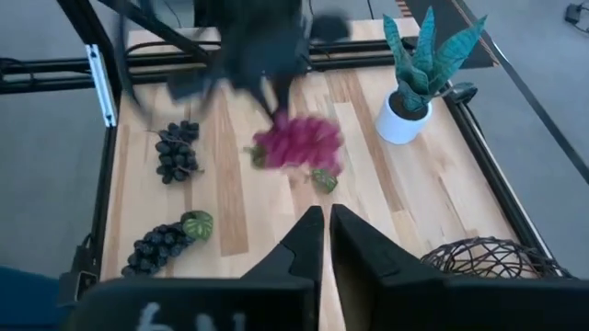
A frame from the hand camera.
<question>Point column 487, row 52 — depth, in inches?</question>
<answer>87.0</answer>
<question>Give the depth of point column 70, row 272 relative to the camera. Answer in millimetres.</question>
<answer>415</answer>
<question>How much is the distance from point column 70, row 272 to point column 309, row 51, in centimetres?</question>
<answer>64.2</answer>
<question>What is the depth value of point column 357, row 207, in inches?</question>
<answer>21.8</answer>
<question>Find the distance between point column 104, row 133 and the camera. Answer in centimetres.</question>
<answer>59.2</answer>
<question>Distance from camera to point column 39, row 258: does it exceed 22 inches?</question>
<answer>yes</answer>
